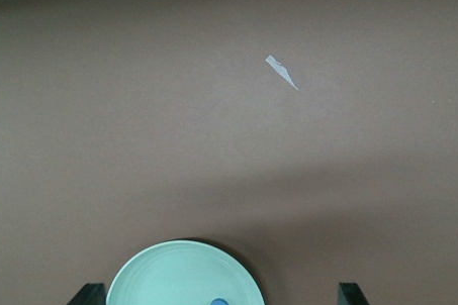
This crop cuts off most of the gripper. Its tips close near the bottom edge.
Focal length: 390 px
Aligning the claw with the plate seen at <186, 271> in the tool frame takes 2.6 in left and 4.9 in down.
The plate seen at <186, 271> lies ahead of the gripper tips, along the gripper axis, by 12.3 in.
